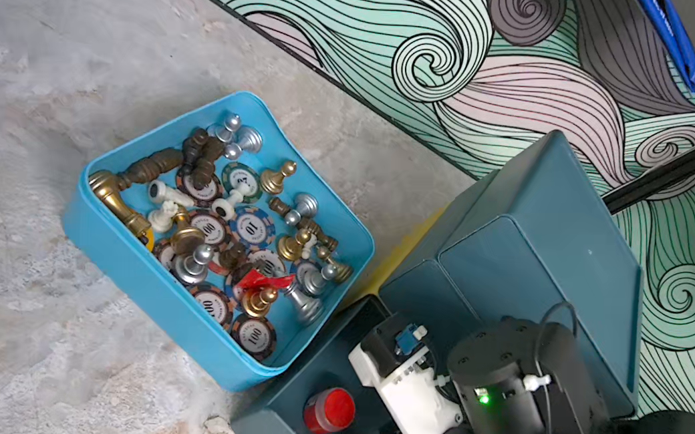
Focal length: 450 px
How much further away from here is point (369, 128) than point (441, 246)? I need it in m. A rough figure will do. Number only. 0.28
